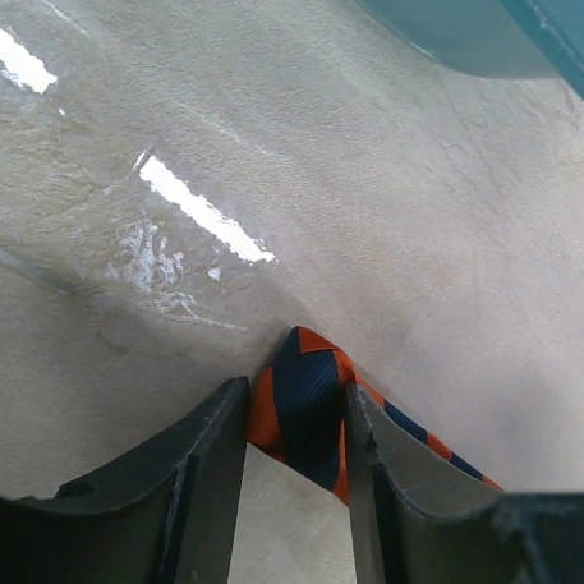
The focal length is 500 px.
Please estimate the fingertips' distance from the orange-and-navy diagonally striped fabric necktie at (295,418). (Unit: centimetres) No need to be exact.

It measures 1 centimetre.

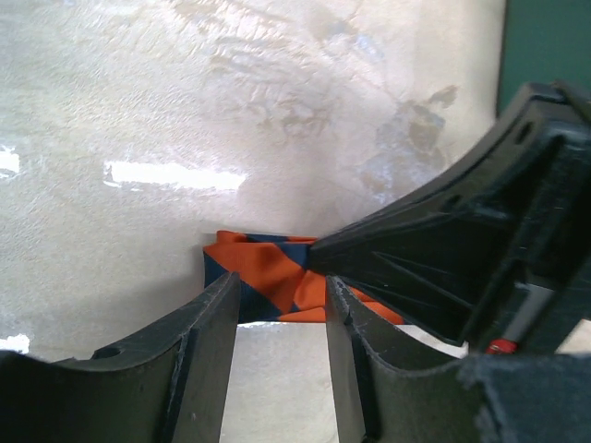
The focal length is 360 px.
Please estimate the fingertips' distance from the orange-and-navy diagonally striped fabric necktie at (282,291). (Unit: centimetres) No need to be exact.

It measures 2 centimetres.

